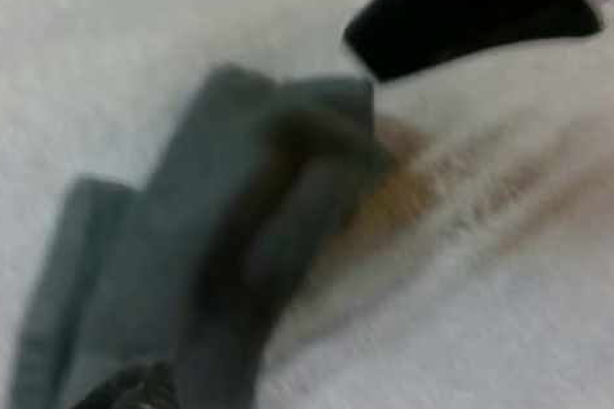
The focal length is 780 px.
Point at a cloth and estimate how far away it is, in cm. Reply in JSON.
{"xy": [177, 274], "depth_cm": 39.7}
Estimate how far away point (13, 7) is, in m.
0.502
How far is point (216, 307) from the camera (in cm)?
39.9
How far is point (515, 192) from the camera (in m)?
0.527
